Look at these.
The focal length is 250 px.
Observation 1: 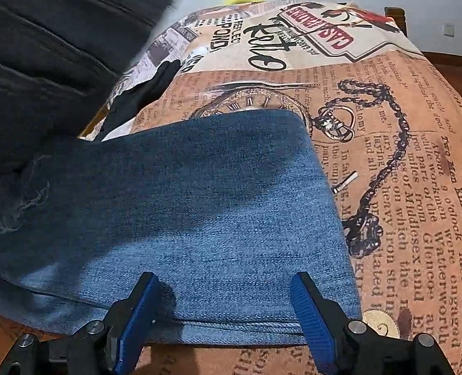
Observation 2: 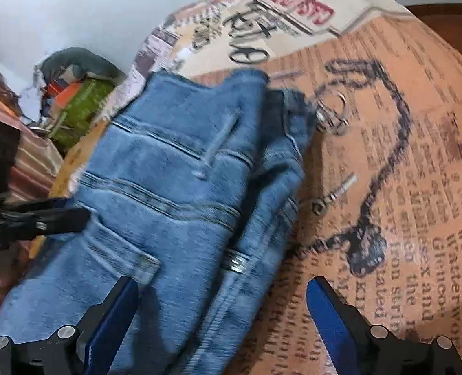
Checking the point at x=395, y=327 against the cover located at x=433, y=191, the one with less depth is the point at x=395, y=327.
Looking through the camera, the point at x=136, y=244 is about 13 cm away.
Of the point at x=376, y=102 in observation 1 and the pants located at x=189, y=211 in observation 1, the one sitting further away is the point at x=376, y=102 in observation 1.
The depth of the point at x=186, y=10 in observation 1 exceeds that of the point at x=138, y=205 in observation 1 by 109 cm.
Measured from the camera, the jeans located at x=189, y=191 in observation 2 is 14 cm away.
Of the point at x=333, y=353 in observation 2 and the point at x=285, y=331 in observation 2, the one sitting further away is the point at x=285, y=331 in observation 2.
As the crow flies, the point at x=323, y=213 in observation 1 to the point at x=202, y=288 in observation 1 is 8 cm.
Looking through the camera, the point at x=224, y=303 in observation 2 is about 11 cm away.
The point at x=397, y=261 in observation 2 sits 11 cm from the camera.
